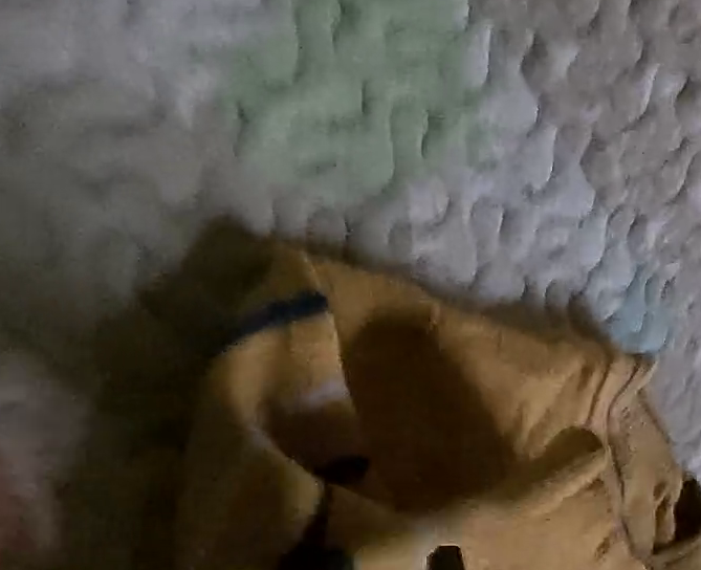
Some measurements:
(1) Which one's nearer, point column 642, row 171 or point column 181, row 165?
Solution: point column 181, row 165
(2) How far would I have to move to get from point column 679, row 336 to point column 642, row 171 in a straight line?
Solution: around 0.100 m
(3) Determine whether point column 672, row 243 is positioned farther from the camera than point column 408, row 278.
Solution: yes
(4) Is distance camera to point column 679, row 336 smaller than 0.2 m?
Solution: no
